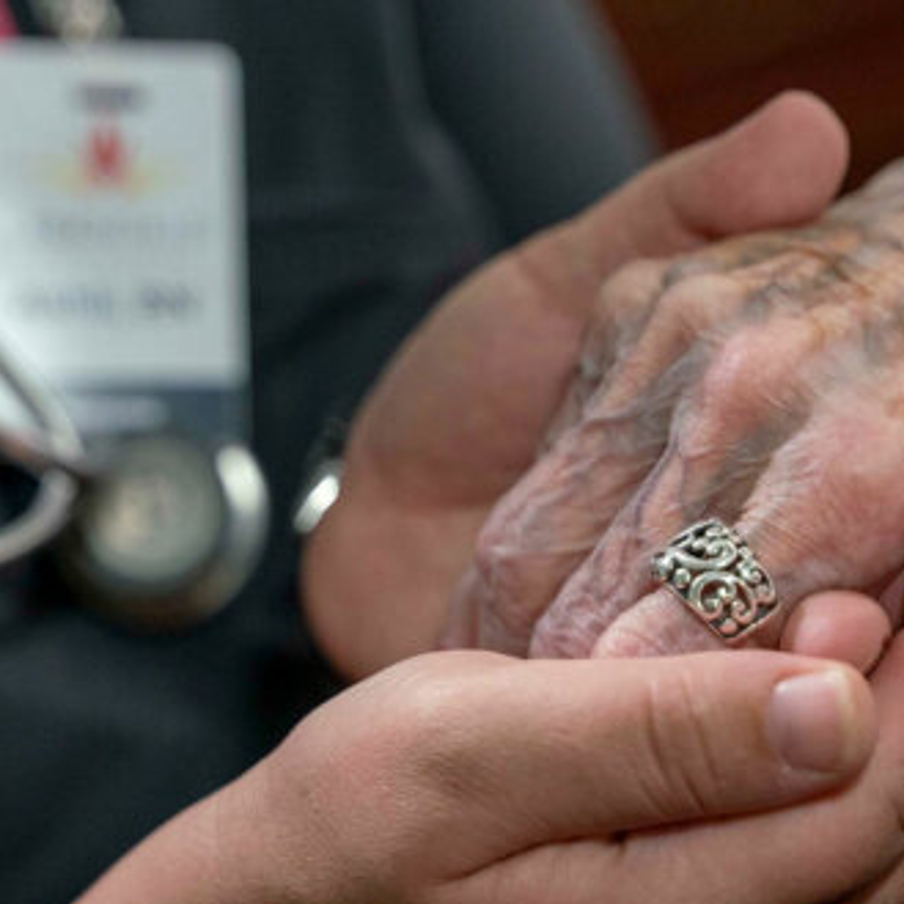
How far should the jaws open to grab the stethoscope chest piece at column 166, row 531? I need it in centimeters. roughly 4.3 cm
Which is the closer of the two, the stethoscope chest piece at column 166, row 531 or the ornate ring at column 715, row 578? the ornate ring
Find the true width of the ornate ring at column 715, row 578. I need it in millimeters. roughly 19 mm
